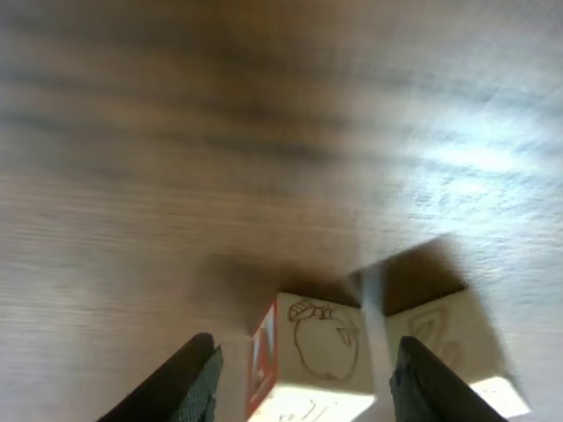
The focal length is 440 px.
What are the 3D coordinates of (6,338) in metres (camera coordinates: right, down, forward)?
(-0.095, 0.044, 0.155)

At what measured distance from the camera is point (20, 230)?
4.68 inches

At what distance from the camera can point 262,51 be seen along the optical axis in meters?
0.08

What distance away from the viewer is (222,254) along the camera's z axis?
12.5 cm

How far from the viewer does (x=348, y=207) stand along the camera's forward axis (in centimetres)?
11.3

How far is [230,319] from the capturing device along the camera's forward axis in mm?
148

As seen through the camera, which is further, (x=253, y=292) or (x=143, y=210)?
(x=253, y=292)

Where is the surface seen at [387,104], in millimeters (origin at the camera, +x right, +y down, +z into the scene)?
(23, -23, 92)

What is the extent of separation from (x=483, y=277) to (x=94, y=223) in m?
0.11

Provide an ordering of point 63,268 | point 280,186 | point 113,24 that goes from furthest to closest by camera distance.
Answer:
point 63,268 → point 280,186 → point 113,24

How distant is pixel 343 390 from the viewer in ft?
0.39

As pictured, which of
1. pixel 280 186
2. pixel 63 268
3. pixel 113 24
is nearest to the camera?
pixel 113 24

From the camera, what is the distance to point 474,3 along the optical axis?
0.253ft

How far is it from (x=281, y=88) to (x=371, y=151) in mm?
26

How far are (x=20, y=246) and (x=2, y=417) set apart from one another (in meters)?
0.12

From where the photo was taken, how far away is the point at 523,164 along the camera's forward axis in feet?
0.34

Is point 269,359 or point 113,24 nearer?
point 113,24

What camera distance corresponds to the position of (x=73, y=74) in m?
0.09

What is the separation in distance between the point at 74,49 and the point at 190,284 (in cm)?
7.4

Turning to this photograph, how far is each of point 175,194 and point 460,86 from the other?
71 mm

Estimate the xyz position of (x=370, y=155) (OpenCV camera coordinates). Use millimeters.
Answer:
(21, -13, 101)

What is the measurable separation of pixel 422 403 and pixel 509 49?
6.9 centimetres
